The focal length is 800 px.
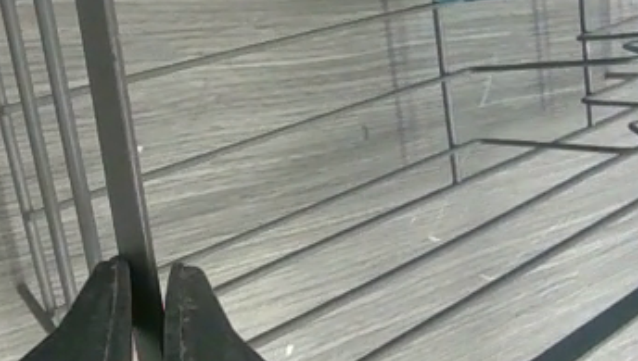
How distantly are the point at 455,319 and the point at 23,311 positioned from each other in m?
0.22

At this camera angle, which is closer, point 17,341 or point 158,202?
point 17,341

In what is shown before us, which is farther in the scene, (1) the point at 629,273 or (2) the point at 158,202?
(1) the point at 629,273

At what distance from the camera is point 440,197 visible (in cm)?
38.1

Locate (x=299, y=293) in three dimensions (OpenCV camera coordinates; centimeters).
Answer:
(-0.9, 4.5, 32.3)

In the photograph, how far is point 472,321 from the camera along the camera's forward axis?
0.41 m

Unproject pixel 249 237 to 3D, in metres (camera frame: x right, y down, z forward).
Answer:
(-0.027, 0.022, 0.302)

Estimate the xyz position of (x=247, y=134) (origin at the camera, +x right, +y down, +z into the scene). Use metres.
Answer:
(-0.027, -0.017, 0.297)

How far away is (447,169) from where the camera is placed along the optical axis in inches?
15.10

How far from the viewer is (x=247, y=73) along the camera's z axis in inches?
11.60

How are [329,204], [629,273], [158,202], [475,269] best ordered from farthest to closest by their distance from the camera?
[629,273]
[475,269]
[329,204]
[158,202]

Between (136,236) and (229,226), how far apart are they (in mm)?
161

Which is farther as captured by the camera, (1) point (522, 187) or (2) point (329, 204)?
(1) point (522, 187)

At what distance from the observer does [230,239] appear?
295mm

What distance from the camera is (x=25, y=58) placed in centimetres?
22.5

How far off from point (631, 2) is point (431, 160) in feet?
0.59

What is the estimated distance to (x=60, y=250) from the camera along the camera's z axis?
226 millimetres

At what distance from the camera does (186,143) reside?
0.912 ft

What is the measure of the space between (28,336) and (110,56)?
0.14m

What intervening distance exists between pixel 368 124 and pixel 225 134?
0.249 ft

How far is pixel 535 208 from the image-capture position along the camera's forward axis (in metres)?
0.44

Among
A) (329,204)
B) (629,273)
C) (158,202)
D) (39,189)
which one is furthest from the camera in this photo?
(629,273)

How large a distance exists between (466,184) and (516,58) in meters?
0.07
